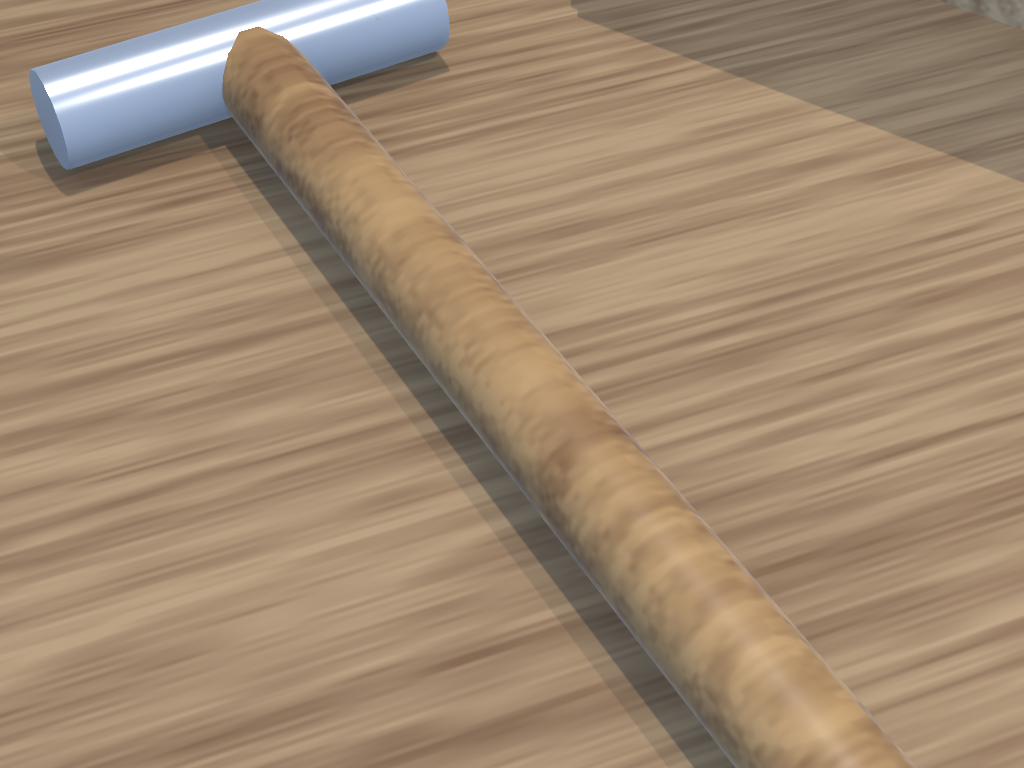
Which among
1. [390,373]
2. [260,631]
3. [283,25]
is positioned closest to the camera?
[260,631]

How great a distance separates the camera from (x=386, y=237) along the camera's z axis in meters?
0.392

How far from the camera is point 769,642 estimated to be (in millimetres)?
309

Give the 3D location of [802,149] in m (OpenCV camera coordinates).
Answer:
(0.077, -0.062, 0.454)

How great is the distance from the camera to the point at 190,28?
44.8 centimetres

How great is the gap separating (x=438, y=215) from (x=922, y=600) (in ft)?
0.461

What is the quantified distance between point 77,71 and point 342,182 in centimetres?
8.2

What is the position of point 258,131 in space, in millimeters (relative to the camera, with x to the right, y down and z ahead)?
(-64, -64, 433)

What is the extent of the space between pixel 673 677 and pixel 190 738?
0.092 metres

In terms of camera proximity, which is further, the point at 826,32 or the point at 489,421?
the point at 826,32

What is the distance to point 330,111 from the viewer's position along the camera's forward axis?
424 millimetres

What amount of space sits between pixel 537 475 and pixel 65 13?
24.1cm

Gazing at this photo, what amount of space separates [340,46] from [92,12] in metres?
0.090

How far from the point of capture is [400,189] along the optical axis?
15.86 inches

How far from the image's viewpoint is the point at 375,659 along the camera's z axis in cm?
33.8

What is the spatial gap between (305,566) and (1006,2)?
0.273 m

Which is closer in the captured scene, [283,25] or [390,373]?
[390,373]

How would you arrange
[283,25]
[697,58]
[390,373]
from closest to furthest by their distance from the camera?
[390,373] → [283,25] → [697,58]

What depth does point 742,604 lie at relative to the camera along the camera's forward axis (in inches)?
12.42

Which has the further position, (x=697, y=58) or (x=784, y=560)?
(x=697, y=58)

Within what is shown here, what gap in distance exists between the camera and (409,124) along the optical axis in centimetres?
46.3

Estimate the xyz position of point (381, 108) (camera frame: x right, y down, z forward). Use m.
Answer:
(-0.036, -0.075, 0.468)

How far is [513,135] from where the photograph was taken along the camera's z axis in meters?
0.459
